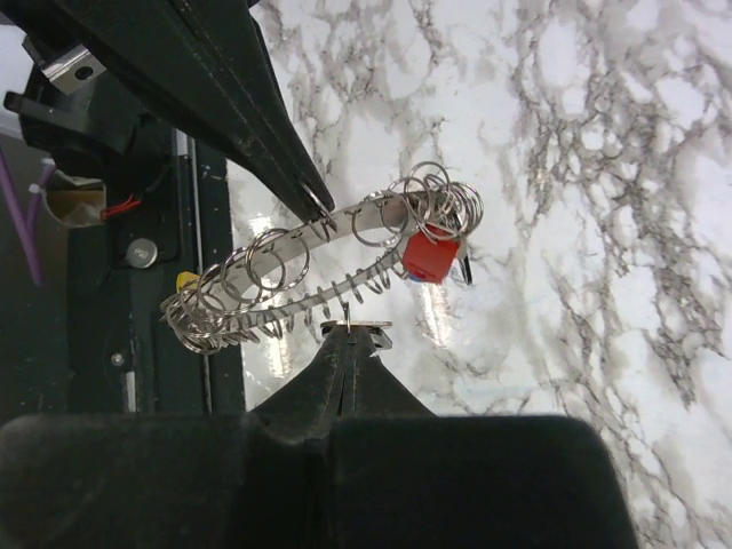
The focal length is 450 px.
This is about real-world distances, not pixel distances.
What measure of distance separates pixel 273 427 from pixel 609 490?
52 millimetres

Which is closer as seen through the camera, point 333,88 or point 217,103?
point 217,103

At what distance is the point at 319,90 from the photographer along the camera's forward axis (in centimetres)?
46.0

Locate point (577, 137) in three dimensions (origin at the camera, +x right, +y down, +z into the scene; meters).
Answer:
(0.202, -0.135, 0.433)

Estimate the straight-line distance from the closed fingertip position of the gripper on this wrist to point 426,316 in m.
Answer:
0.262

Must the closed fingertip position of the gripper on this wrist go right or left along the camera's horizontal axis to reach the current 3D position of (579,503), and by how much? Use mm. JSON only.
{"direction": "right", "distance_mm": 20}

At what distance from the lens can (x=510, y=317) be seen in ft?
1.313

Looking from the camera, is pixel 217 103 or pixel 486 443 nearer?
pixel 486 443

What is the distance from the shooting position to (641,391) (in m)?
0.380

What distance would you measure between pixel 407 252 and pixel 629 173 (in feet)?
1.130

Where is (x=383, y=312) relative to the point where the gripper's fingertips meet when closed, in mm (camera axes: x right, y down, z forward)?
(19, 13, 259)

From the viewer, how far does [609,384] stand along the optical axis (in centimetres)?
38.3

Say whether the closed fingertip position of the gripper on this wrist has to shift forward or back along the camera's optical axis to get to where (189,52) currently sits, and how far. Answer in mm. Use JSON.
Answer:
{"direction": "back", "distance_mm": 39}

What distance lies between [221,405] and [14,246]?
10.49 inches

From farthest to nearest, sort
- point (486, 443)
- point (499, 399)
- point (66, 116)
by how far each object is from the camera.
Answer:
point (499, 399), point (66, 116), point (486, 443)

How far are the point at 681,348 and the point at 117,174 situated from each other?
51.6cm

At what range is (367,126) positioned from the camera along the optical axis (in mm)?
449

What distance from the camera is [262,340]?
1.342 feet

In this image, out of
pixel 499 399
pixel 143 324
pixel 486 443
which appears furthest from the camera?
pixel 143 324

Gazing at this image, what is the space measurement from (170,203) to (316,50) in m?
0.218

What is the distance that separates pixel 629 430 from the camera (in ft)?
1.228

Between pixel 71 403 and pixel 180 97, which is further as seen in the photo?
pixel 71 403

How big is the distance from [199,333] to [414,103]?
355 mm

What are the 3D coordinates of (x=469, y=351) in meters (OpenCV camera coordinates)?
(0.088, 0.066, 0.396)

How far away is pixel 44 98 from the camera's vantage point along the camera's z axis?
30.4cm

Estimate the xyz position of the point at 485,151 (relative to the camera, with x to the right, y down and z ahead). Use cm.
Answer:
(11.3, -12.2, 43.5)

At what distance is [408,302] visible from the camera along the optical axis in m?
0.408
